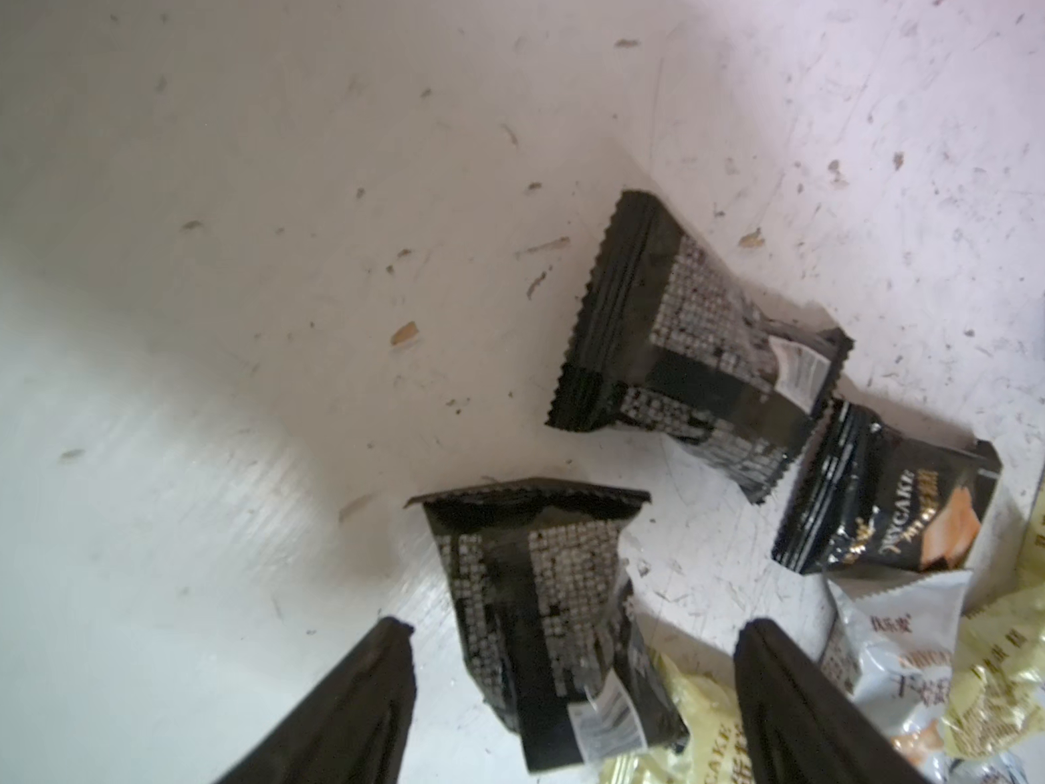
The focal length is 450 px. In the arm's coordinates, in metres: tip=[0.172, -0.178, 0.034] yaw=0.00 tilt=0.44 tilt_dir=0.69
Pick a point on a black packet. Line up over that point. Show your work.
Black packet: at (680, 364)
Where the gripper would land: (579, 640)
Error right in the image ≈ 0.025 m
Error up in the image ≈ 0.053 m
Image right, in the arm's axes = (cos(yaw), sin(yaw)) = (cos(0.00), sin(0.00)) = (1.000, 0.000)
Image up, in the arm's axes = (-sin(yaw), cos(yaw)) = (0.000, 1.000)
Move = error right × image right + error up × image up = 0.025 × (1.000, 0.000) + 0.053 × (0.000, 1.000) = (0.025, 0.053) m
Target = tip + move = (0.172, -0.178) + (0.025, 0.053) = (0.197, -0.125) m
Distance to move = √(0.025² + 0.053²) = 0.059 m
Lined up before the move (within 0.02 m)? 0.059 ≥ 0.02, so no
